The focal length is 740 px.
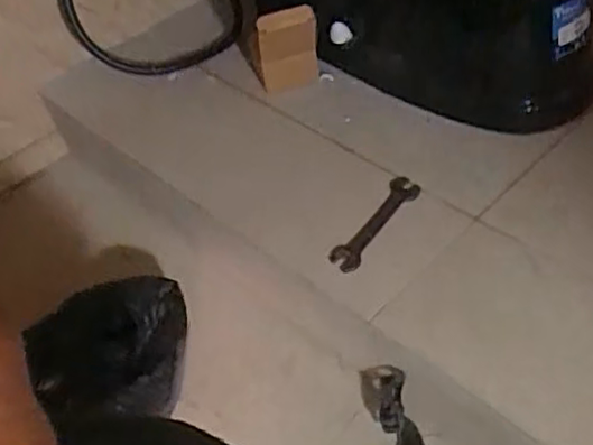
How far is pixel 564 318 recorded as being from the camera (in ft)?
2.12

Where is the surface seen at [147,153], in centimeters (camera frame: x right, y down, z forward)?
(-17.8, -8.4, 91.8)

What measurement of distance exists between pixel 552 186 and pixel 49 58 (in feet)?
2.18

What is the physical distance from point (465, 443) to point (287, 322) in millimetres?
246

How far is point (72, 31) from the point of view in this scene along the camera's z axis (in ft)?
3.29

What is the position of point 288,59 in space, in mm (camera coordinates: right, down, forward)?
(-9, -204, 938)

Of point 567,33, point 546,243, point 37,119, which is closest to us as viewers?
point 546,243

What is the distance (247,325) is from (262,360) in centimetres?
5.5

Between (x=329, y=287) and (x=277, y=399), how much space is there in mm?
146

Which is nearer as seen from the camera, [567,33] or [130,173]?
[567,33]

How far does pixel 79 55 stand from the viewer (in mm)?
1018

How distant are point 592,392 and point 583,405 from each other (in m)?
0.01

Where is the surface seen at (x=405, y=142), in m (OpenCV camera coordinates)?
(0.126, -0.092, 0.846)

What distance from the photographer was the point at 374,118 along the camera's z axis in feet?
2.94

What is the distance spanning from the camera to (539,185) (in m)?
0.76

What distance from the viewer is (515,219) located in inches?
29.05

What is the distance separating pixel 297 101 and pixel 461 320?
0.40m

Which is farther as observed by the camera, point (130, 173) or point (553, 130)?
point (130, 173)

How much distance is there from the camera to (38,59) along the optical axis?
1003mm

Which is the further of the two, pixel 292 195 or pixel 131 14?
pixel 131 14

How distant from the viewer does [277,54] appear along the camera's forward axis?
36.63 inches

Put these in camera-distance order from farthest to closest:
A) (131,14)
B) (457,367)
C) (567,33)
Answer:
(131,14)
(567,33)
(457,367)

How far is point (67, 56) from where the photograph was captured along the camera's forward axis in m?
1.01
